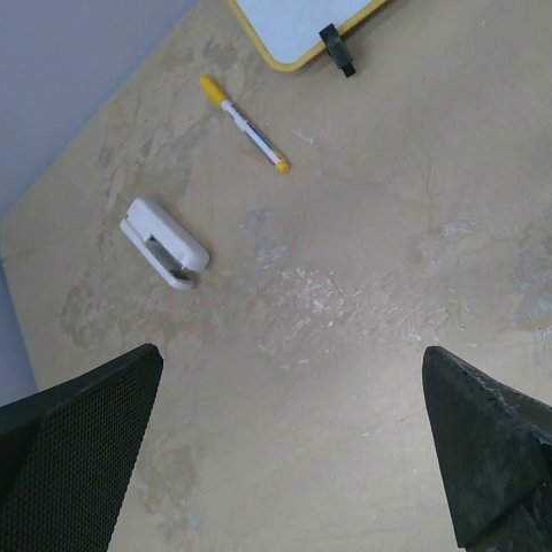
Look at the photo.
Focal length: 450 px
Measured sideways from the fingers, the position of the yellow-capped marker at (x=212, y=89) is 89 mm left.
The fingertips would come level with the yellow-capped marker at (x=212, y=89) after a forward move of 341 mm.
